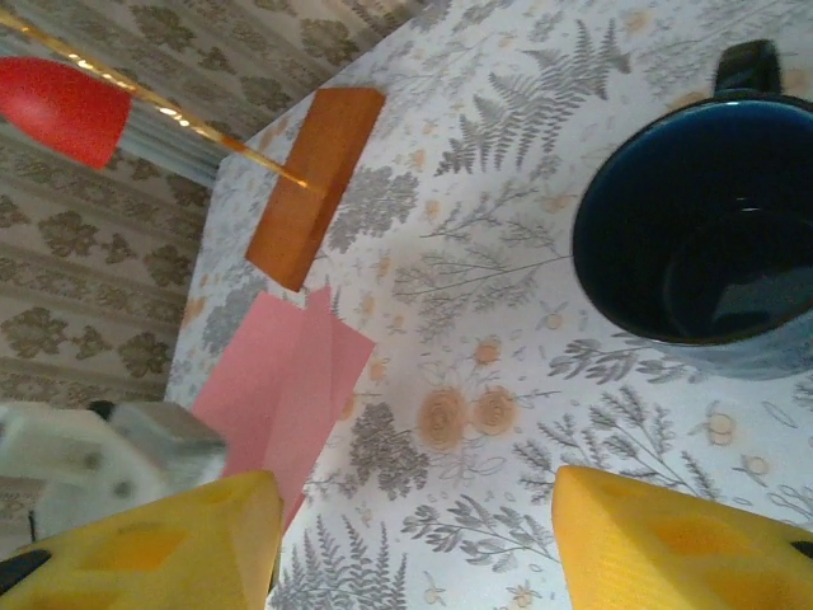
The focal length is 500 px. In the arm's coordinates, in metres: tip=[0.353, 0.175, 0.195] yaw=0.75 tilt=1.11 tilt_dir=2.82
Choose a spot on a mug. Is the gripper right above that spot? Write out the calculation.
Mug: pixel (692, 229)
Where the gripper would land: (711, 519)
Error right in the image ≈ 0.030 m, ignoring height (the point only appears left of the landing spot because of the viewpoint)
Error up in the image ≈ 0.125 m
Image right, in the arm's axes = (cos(yaw), sin(yaw)) = (cos(0.75), sin(0.75)) = (0.732, 0.682)
Image up, in the arm's axes = (-sin(yaw), cos(yaw)) = (-0.682, 0.732)
Move = error right · image right + error up · image up = 0.030 · (0.732, 0.682) + 0.125 · (-0.682, 0.732) = (-0.063, 0.112) m
New position = tip + move = (0.353, 0.175) + (-0.063, 0.112) = (0.290, 0.287) m
Distance to move = √((-0.063)² + 0.112²) = 0.129 m
Lined up (within 0.02 m)? 0.129 ≥ 0.02, so no
